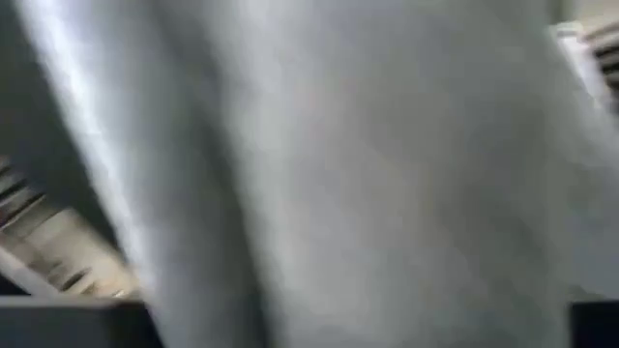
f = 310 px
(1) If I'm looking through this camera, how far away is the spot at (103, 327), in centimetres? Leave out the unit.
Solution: 3.5
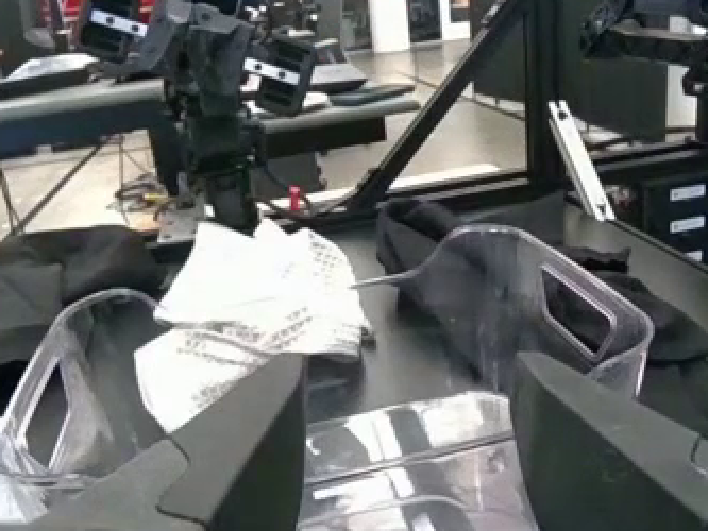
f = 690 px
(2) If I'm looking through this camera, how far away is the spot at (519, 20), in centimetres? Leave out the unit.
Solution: 74.1
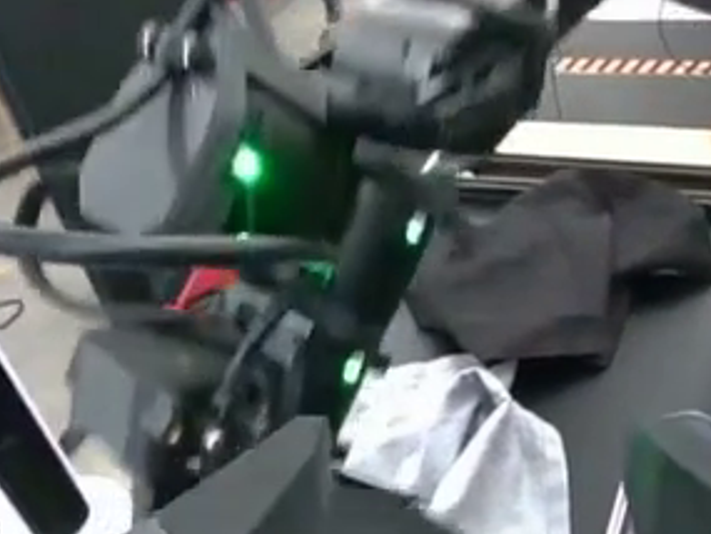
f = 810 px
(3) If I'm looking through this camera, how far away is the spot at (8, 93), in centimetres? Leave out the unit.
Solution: 162.1
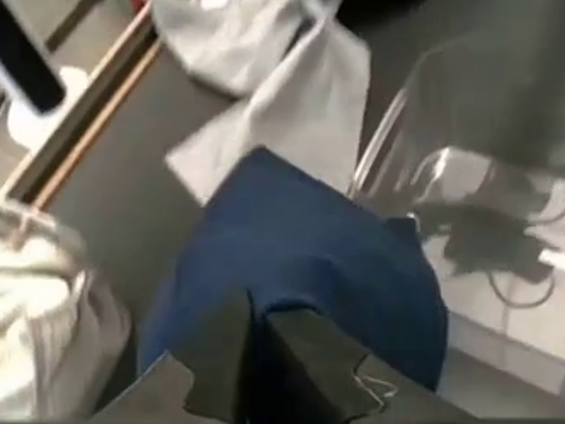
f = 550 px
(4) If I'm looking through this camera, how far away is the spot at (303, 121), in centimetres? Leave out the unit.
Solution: 45.7
